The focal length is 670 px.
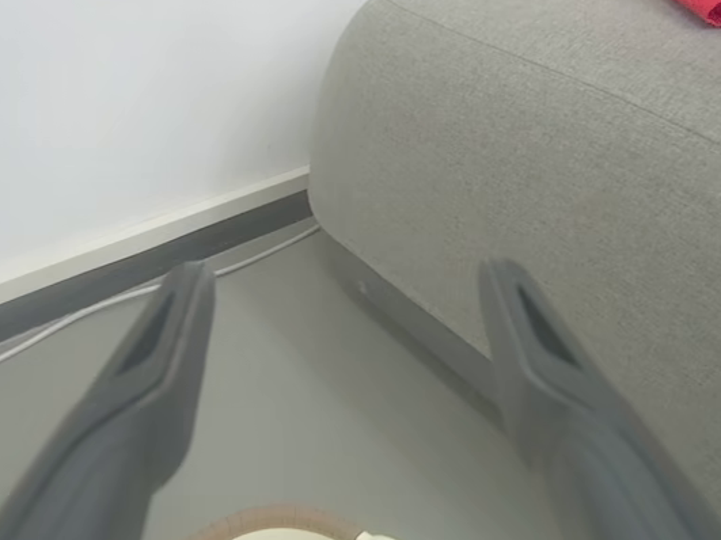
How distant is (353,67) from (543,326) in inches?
18.63

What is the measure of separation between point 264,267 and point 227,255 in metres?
0.046

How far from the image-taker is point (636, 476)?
0.068 m

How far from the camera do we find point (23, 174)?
55.3 cm

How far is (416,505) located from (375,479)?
0.037m

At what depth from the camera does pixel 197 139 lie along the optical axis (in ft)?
2.147

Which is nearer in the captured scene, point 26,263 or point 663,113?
point 663,113

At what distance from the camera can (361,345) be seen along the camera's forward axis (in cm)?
66.1

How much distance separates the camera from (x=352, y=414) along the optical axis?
1.968 feet

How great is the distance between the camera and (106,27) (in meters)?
0.514

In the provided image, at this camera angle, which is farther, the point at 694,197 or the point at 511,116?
the point at 511,116

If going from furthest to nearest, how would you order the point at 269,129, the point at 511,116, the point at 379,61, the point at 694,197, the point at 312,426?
the point at 269,129 → the point at 312,426 → the point at 379,61 → the point at 511,116 → the point at 694,197

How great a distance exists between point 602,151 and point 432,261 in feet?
0.570

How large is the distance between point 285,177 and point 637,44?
0.450 meters

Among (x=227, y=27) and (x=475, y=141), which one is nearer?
(x=475, y=141)

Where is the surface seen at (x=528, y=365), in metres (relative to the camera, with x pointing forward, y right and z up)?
(0.083, 0.020, -0.011)

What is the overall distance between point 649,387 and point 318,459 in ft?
0.887

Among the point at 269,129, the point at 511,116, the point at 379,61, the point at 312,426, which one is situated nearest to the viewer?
the point at 511,116

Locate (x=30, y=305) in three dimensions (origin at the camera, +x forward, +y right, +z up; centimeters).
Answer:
(63.5, -31.3, -3.4)

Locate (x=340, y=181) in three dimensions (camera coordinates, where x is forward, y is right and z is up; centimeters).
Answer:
(58.3, -1.8, 7.8)

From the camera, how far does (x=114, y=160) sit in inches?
23.76

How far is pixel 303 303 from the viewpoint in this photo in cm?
69.3

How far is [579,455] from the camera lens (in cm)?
7.2
